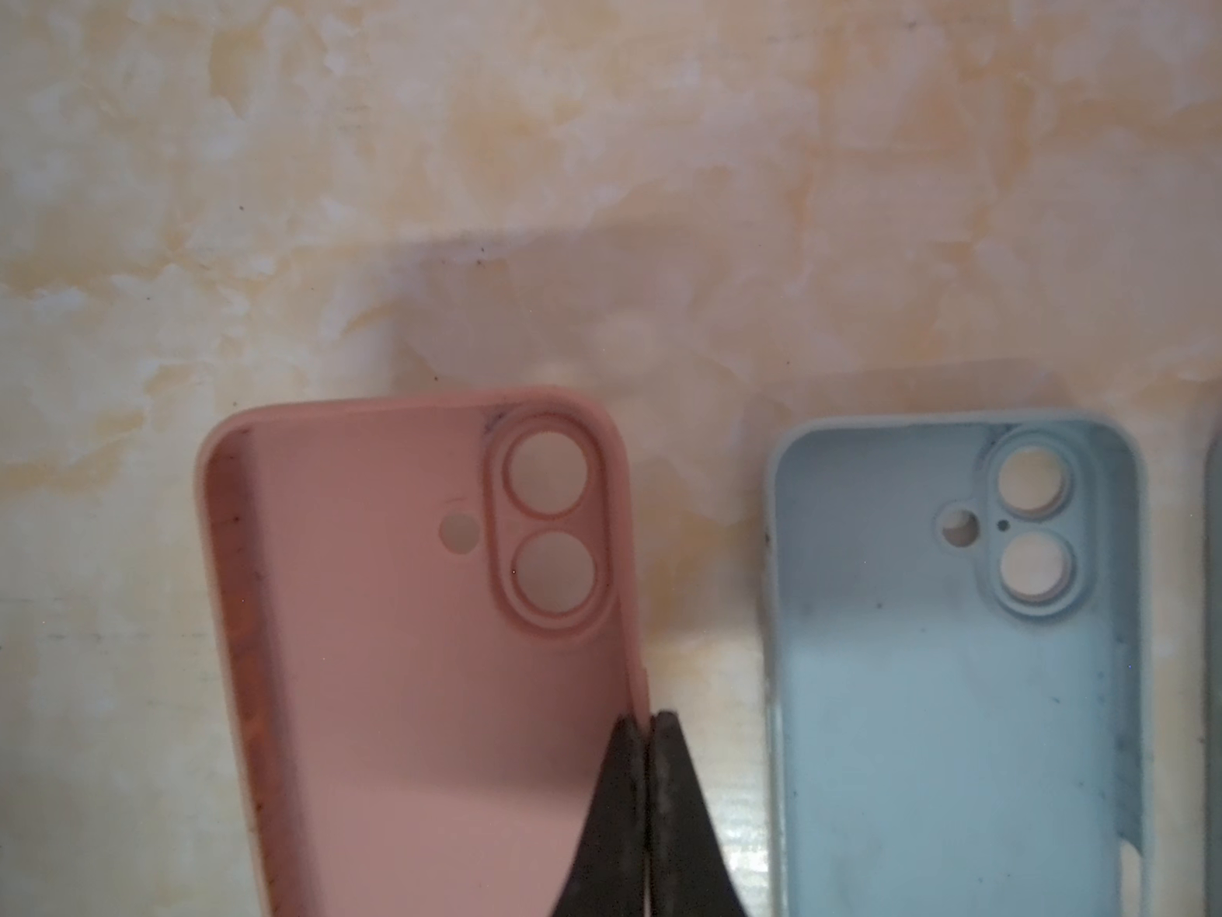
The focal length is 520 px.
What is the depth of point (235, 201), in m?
0.132
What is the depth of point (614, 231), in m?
0.123
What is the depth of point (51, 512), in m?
0.139
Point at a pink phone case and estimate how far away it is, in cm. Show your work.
Location: (427, 704)
Edge pixels: (227, 684), (638, 648)
Apparent span = √((638 − 227)² + (684 − 648)²) = 413 px
Physical span ≈ 7.5 cm
Distance = focal length × physical span ÷ apparent span = 520 × 7.5 ÷ 413 = 9.4 cm
